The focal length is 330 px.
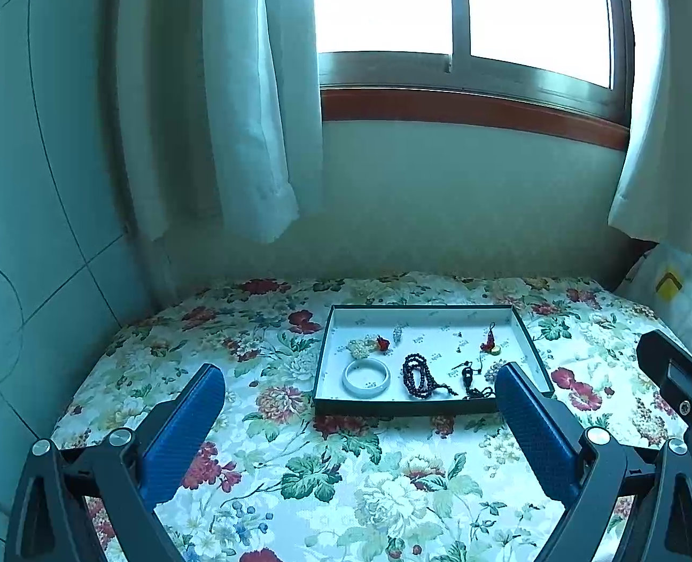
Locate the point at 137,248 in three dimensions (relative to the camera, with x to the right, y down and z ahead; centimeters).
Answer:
(-55.0, -8.4, 74.1)

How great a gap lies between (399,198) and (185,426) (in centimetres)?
69.1

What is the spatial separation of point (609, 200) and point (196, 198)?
1052 millimetres

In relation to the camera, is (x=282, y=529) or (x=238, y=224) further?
(x=238, y=224)

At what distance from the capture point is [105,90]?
1.662 feet

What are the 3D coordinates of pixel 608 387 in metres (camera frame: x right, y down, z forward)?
(0.417, 0.174, 0.382)

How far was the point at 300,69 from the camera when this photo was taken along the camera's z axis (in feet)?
1.641

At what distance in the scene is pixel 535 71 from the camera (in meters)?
0.621

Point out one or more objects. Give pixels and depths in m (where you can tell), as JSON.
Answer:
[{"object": "floral cloth", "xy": [361, 492], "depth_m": 0.314}, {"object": "tray", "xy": [428, 310], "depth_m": 0.559}, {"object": "black pendant", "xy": [468, 377], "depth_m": 0.441}, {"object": "red charm", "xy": [490, 342], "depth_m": 0.498}, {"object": "bangle", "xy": [366, 378]}]

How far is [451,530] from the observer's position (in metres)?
0.260

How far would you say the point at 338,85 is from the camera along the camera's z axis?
65.8 cm

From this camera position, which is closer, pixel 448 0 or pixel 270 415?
pixel 270 415

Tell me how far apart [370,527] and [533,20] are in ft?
3.582

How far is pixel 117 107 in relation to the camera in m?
0.513

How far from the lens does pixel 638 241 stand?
66.9cm

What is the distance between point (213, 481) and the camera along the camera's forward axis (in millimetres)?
322

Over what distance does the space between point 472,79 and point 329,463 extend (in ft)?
2.753

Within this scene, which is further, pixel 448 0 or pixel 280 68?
pixel 448 0
